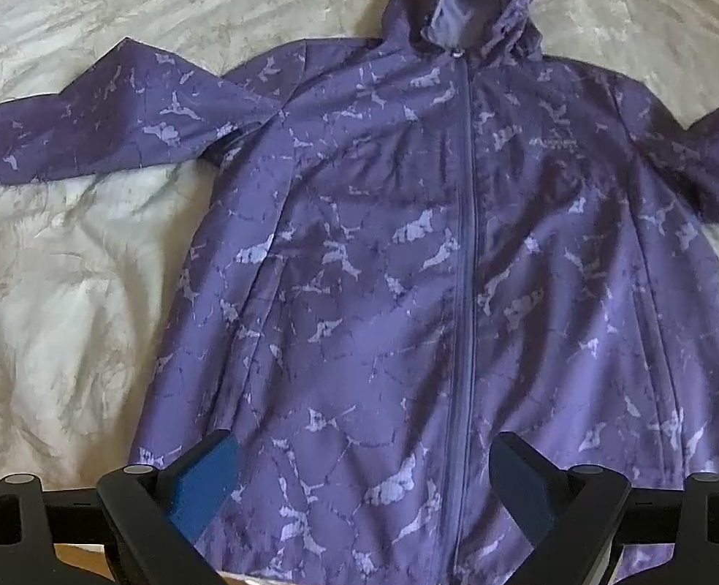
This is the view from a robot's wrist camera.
Is the purple hooded jacket seen at 408,239 or the point at 401,576 the nearer one?
point at 401,576
What is the depth value of the point at 670,425? Measure in centimeters.
33.6
What is the distance between the camera and the point at 382,298? Measure in centimeters.
38.1
How far from the point at 382,298 is the point at 446,458? Measure in centimeters.
11.8
Which is nearer in depth, the point at 101,390 or the point at 14,492?
point at 14,492
Distance from camera to the point at 446,458: does it exceed 70 cm? True or false?
False
Looking at this photo, what's the depth of the point at 273,366? Measure in centimeters.
35.6
Length of the straight line joining the point at 273,366 and the purple hooded jacket seen at 408,239? Measure in centimeters.
13.8
